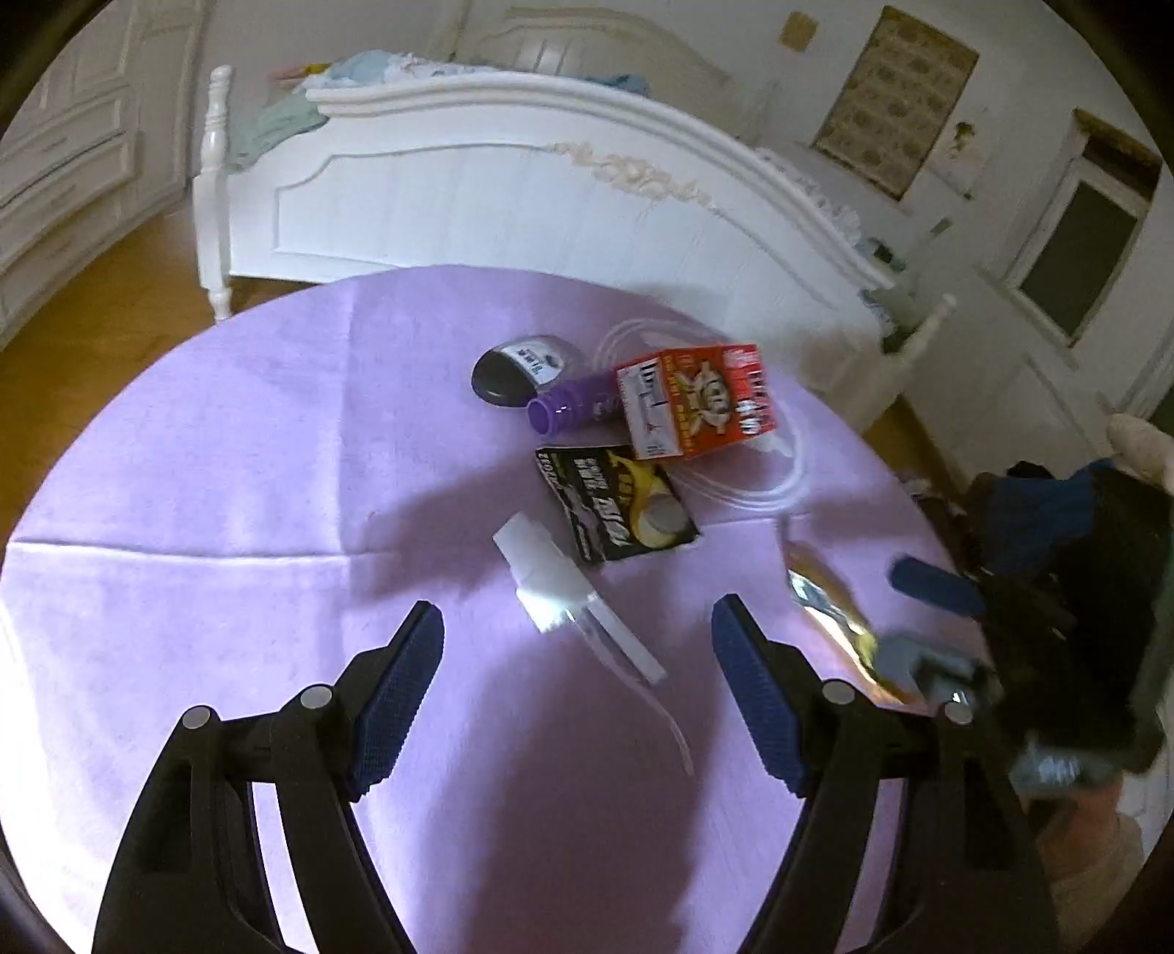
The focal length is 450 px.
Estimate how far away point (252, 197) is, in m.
0.66
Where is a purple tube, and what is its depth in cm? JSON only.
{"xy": [580, 402], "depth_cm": 20.6}
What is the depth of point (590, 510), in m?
0.19
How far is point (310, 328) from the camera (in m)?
0.19
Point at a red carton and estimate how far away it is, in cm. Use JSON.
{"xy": [690, 402], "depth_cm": 18.9}
